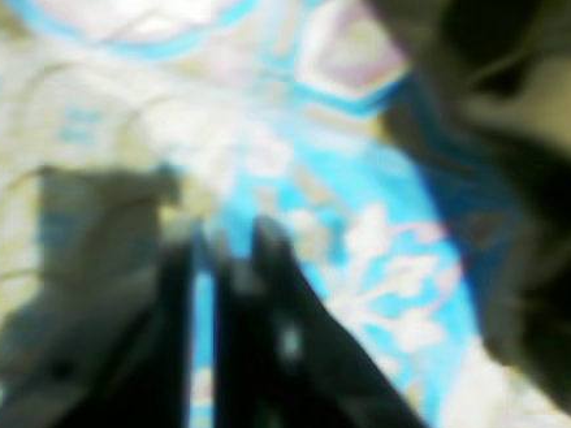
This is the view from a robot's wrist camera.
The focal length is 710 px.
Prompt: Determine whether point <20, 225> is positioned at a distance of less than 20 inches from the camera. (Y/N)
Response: Y

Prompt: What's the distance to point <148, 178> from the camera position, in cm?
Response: 19.3

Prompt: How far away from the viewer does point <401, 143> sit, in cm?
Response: 20.9

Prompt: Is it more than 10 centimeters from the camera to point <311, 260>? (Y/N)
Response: Y

